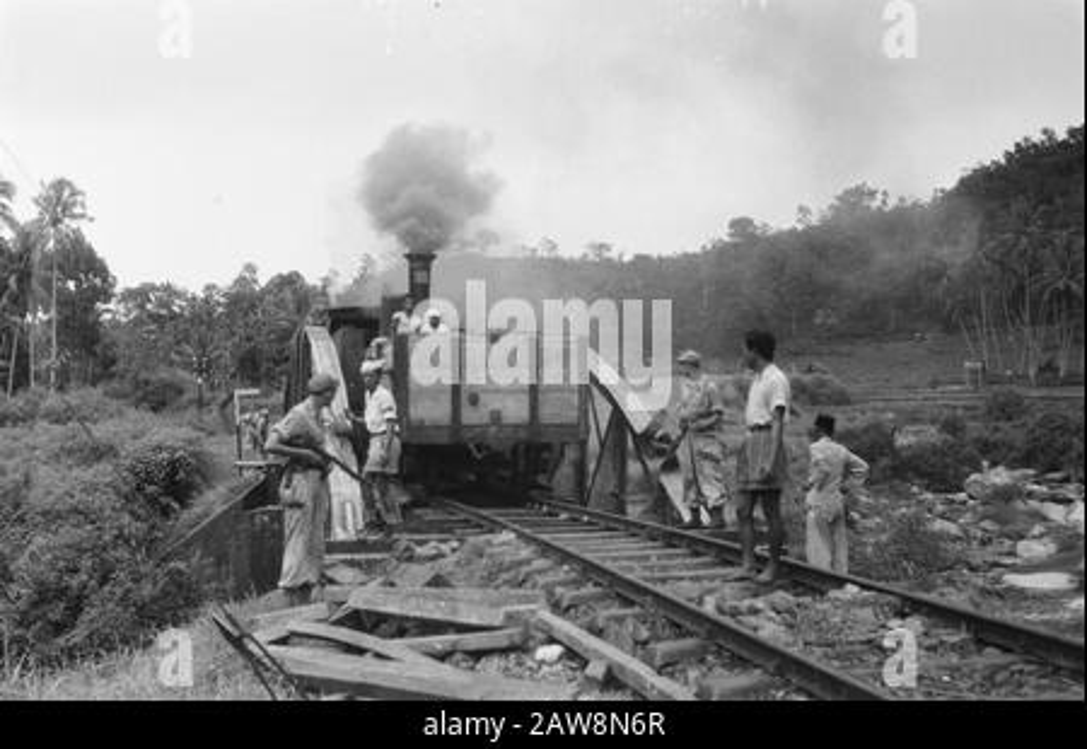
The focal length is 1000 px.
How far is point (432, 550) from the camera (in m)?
8.680
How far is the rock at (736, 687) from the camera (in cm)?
455.9
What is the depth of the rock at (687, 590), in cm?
657.8
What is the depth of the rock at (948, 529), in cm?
989.5
